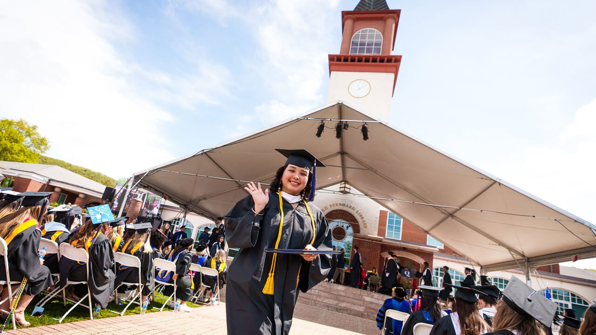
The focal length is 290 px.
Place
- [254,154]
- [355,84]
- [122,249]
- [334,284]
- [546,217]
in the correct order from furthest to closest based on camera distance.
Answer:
[355,84] → [334,284] → [254,154] → [546,217] → [122,249]

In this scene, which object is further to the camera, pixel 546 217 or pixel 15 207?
pixel 546 217

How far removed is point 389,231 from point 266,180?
33.1ft

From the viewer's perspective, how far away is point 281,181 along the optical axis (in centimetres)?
256

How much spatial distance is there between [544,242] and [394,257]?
19.3ft

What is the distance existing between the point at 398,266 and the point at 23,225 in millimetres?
13432

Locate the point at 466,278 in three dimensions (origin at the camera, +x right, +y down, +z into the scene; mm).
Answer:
(6205, 4077, 10836)

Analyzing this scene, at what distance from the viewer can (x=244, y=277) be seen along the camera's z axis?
190 cm

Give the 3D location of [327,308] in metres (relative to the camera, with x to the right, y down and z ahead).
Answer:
(1.01, 4.91, 10.20)

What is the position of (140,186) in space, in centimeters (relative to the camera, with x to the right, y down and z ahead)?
(-571, 70, 1069)

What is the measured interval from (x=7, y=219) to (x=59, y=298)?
261cm

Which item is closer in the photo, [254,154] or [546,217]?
[546,217]

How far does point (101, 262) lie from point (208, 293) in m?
5.09

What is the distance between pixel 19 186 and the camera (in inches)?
898

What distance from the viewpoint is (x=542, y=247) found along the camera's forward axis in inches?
328

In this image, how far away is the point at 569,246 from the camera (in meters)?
7.52

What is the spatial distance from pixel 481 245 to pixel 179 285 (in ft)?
35.0

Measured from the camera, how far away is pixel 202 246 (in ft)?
24.5

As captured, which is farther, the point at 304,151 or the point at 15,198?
the point at 15,198

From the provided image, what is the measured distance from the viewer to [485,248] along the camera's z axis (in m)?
11.1

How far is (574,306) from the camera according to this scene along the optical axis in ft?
61.8

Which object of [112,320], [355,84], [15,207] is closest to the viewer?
[15,207]

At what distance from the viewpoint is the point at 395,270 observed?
1269 centimetres
